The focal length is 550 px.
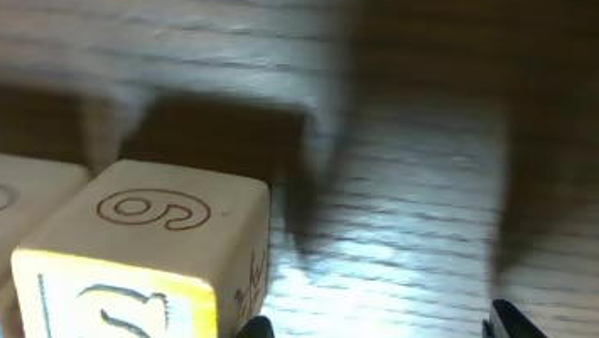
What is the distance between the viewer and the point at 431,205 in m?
0.099

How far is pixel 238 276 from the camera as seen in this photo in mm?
91

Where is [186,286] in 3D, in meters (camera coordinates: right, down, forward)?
(-0.016, 0.016, 0.080)

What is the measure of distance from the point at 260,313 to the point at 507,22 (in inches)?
2.97

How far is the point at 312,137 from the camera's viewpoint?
0.098 metres

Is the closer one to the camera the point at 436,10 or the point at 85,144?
the point at 436,10

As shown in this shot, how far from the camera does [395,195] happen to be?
9.9cm

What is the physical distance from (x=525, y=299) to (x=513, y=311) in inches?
0.93

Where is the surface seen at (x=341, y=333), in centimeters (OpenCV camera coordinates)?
(0.9, 3.5, 11.6)

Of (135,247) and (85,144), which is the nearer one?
(135,247)

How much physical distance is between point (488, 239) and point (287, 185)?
0.039 m

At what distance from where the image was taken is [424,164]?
9.6 centimetres

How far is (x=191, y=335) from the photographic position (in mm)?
83

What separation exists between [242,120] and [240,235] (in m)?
0.021

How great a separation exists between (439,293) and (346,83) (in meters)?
0.046

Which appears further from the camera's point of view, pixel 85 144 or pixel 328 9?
pixel 85 144

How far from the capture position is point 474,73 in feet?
0.286

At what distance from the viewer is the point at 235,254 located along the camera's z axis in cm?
8.8

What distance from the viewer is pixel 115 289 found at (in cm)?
8.3

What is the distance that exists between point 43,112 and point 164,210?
33 mm

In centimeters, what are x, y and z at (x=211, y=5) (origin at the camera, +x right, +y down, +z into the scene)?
(-1.4, -2.7, 9.1)
